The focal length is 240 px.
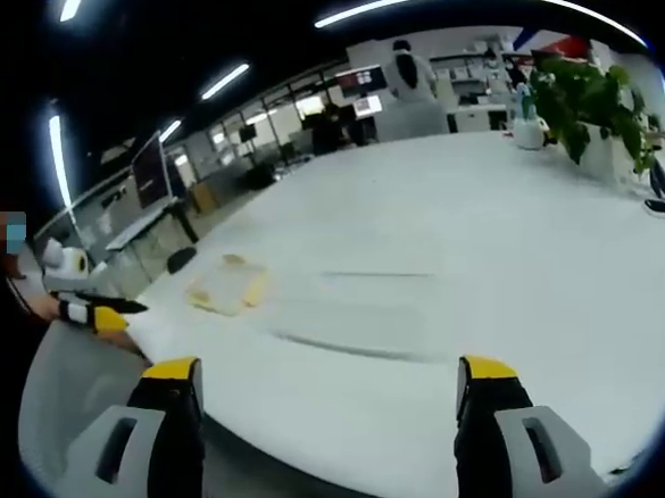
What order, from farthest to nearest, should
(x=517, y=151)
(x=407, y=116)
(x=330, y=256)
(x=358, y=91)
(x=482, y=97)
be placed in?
(x=482, y=97) → (x=358, y=91) → (x=407, y=116) → (x=517, y=151) → (x=330, y=256)

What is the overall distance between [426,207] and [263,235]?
348 millimetres

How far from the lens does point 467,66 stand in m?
3.25

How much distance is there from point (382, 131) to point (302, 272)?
1.43 m

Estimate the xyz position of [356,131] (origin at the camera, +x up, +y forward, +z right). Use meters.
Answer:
(1.771, 3.310, 0.366)

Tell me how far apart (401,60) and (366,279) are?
8.925 ft

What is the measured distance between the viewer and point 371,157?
88.9cm

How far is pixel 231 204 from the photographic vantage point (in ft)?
15.29

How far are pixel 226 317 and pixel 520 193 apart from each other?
54.2cm

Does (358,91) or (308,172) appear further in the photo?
(358,91)

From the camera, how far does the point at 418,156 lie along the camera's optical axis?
2.344ft

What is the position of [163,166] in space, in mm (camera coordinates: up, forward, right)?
(256, 581, -525)

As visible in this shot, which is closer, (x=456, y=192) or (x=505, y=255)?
(x=505, y=255)

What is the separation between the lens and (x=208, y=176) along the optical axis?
4637mm

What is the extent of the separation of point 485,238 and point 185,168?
231.59 inches

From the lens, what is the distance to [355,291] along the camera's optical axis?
282 mm

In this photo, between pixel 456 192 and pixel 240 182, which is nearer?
pixel 456 192

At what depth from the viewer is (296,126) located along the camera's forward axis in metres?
4.93

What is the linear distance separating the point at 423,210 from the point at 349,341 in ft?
0.90

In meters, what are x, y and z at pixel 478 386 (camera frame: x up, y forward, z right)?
(-0.054, 0.071, 0.058)

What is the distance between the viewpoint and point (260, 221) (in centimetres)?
62.2

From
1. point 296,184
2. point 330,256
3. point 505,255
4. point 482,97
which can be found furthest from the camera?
point 482,97

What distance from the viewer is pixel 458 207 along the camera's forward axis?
0.37 meters
